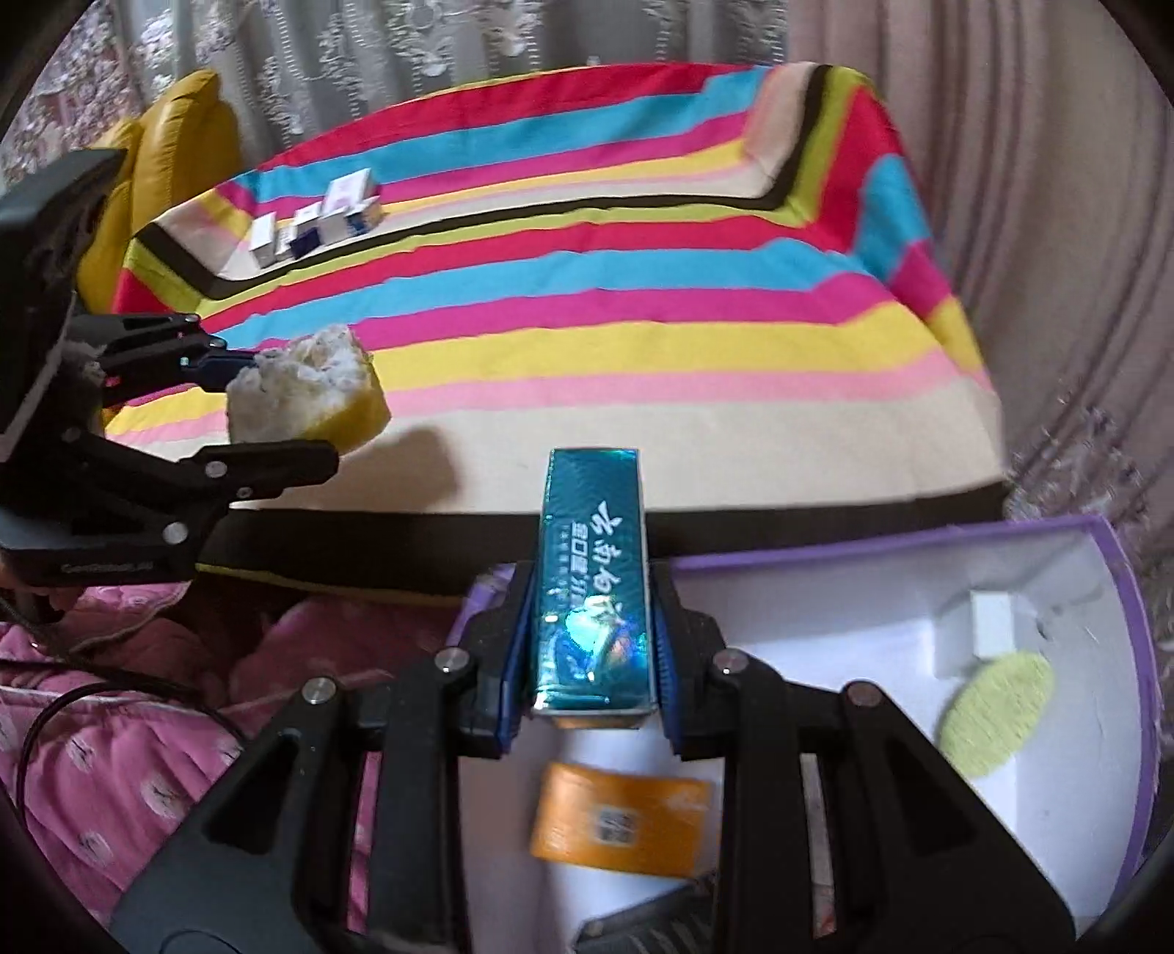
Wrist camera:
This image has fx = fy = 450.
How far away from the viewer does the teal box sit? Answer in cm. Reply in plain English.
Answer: 9.5 cm, roughly.
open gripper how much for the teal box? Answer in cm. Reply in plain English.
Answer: About 2.4 cm, judging by the image.
